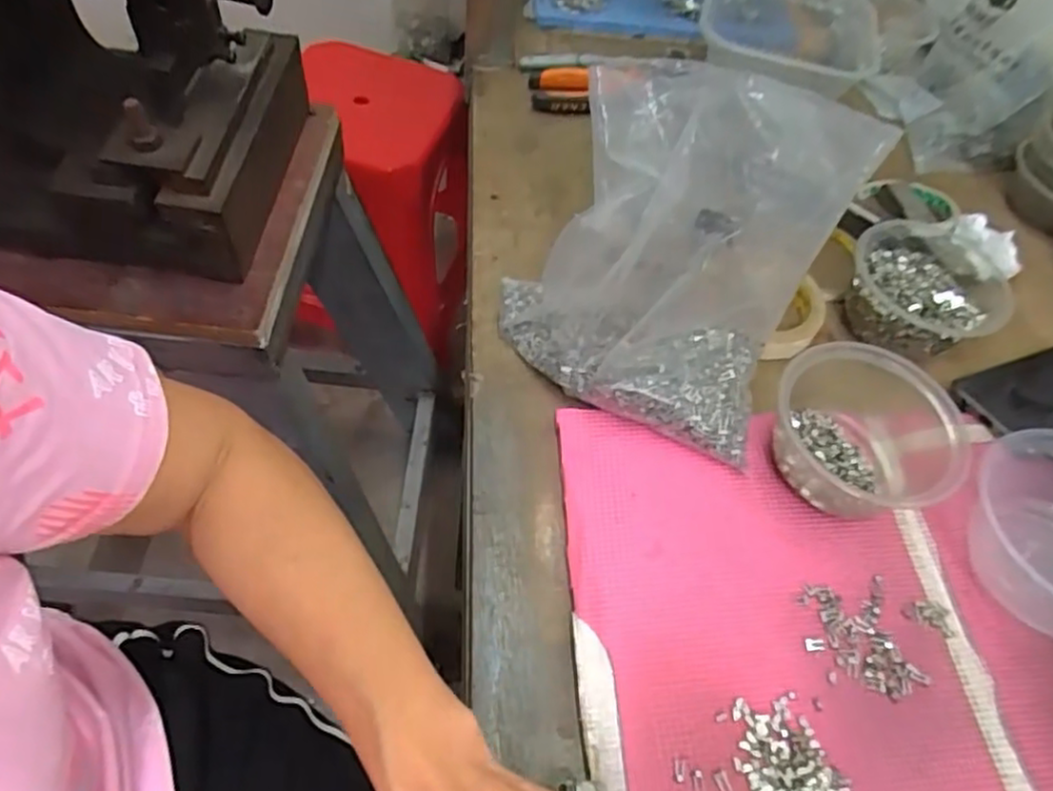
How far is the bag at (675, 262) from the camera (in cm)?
44.3
